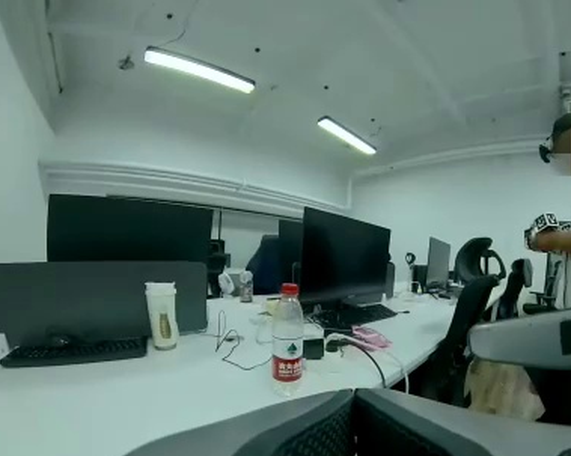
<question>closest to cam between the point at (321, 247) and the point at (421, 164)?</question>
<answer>The point at (321, 247)</answer>
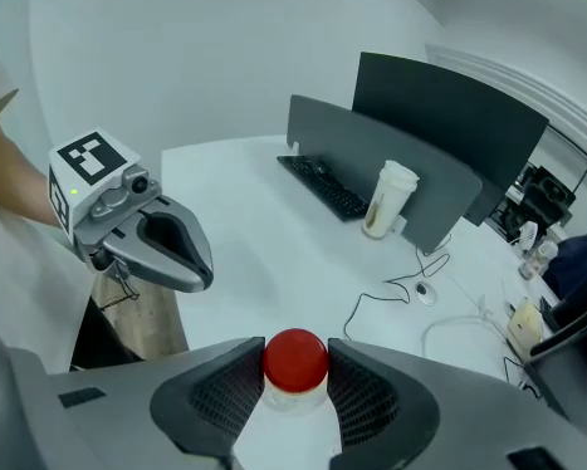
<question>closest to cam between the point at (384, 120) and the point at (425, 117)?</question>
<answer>The point at (425, 117)</answer>
